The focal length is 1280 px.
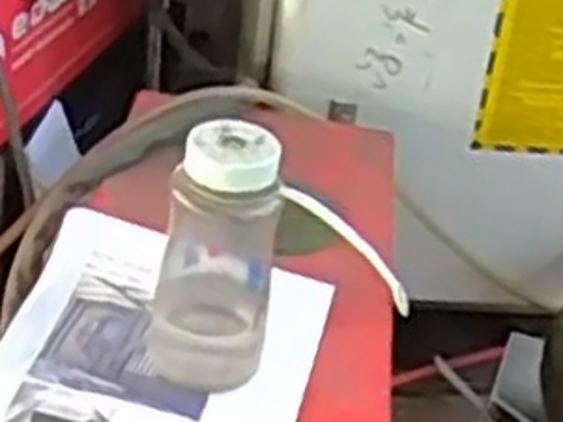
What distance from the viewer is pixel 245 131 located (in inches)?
31.59

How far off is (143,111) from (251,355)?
1.159ft

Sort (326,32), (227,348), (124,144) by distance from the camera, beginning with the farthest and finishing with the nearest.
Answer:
(326,32)
(124,144)
(227,348)

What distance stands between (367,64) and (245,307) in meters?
0.473

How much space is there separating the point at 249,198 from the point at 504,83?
0.624 metres

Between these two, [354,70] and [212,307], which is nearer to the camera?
[212,307]

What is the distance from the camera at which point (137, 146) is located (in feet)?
3.580

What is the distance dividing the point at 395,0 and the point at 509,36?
0.439 feet

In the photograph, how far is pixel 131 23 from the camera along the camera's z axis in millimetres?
1351

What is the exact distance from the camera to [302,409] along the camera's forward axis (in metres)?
0.888

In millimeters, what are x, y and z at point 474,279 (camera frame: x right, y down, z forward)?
(214, 75, 1452)

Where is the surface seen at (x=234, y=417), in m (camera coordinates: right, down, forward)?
(-0.032, 0.138, 0.860)

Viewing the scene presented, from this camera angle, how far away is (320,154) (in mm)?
1168

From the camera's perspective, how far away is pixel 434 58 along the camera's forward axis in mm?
1311

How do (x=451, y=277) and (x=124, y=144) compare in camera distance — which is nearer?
(x=124, y=144)

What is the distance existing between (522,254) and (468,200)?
0.315ft

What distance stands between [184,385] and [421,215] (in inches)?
22.01

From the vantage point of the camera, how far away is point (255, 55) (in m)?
1.387

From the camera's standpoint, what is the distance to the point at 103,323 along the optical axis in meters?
0.910

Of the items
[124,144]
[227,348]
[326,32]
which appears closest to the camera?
[227,348]

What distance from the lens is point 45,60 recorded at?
4.067 feet

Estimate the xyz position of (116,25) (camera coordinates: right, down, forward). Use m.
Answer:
(-0.174, -0.197, 1.334)
